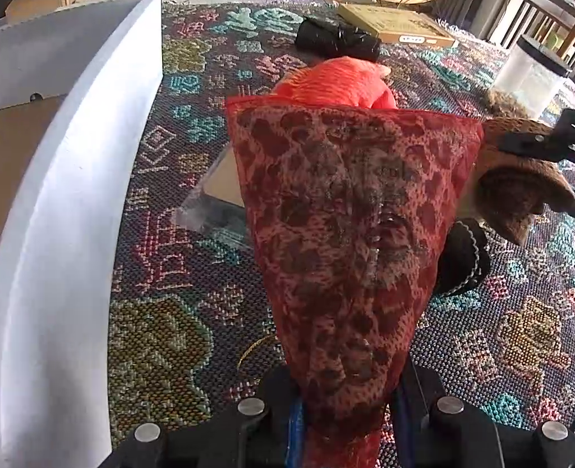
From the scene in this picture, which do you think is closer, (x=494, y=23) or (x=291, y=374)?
(x=291, y=374)

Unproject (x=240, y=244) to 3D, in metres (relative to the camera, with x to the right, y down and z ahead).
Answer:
(-0.031, 0.006, 0.227)

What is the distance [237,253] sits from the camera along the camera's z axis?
0.730 feet

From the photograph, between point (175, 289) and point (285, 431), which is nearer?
point (285, 431)

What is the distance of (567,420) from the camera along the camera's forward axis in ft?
0.534

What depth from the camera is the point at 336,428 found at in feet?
0.278

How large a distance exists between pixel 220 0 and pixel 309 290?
92.56 inches

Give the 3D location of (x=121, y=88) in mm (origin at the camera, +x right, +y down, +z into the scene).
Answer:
(-118, -99, 204)

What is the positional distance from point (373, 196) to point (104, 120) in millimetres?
180

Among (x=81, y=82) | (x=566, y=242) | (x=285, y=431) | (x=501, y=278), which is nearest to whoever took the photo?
(x=285, y=431)

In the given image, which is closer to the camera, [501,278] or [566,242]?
[501,278]

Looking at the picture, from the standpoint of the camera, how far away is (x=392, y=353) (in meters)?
0.079

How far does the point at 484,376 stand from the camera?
18.5 centimetres

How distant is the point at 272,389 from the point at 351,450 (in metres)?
0.031

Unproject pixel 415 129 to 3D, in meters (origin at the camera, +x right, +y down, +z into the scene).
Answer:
(0.028, -0.024, 0.071)

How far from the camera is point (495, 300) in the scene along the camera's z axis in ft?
0.724

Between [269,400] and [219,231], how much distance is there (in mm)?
159

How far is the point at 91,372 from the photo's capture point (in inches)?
5.79

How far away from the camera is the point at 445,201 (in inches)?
2.89

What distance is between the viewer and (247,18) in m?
0.456

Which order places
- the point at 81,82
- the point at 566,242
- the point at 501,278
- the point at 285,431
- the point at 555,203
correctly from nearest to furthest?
the point at 285,431 < the point at 81,82 < the point at 555,203 < the point at 501,278 < the point at 566,242

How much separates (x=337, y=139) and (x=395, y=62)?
43.3cm

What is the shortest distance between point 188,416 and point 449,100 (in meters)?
0.432
